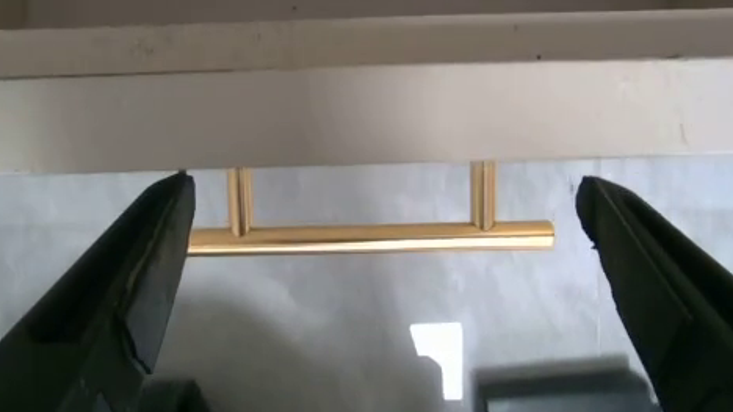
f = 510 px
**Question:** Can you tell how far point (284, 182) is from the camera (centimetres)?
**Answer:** 65.8 cm or so.

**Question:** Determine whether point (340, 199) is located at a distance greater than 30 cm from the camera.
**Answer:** Yes

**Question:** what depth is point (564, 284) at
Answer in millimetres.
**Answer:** The depth is 668 mm.

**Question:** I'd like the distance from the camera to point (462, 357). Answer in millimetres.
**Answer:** Around 684 mm.

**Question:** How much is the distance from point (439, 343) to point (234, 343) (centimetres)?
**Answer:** Straight line: 27.2 cm.

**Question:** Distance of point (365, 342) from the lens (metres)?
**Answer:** Looks like 0.679 m.

